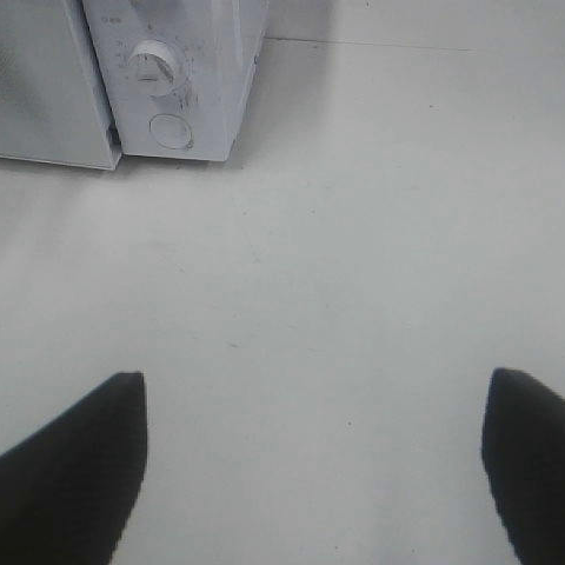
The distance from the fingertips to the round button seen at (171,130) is 42.0 centimeters.
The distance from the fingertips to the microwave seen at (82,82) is 43.1 centimeters.
